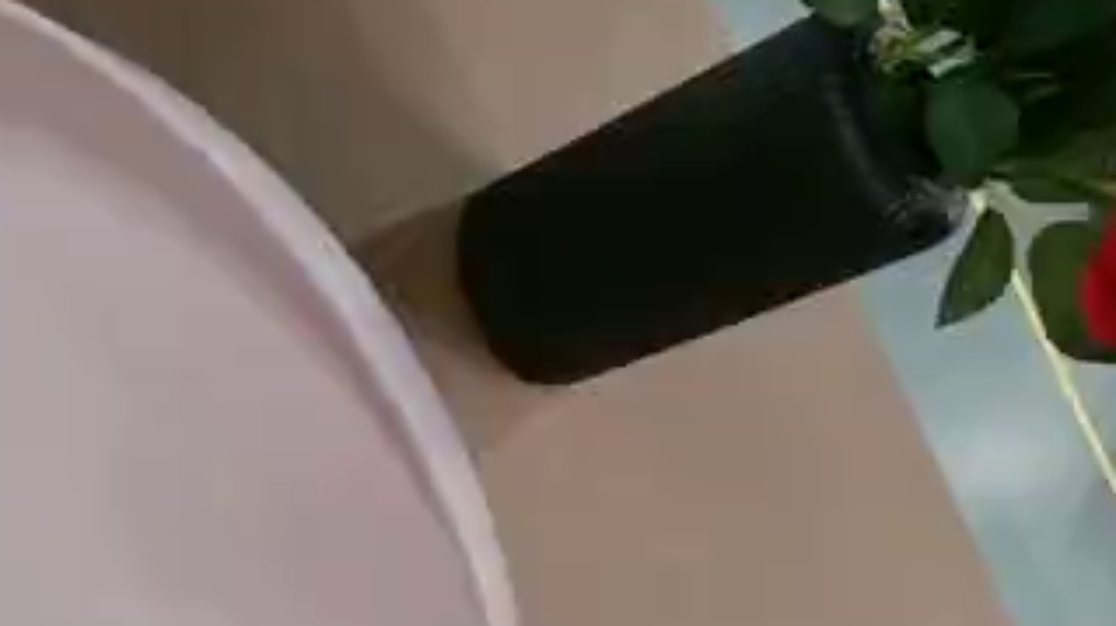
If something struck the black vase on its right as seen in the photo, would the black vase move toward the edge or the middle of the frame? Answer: the middle
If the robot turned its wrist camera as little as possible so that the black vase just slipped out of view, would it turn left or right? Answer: left
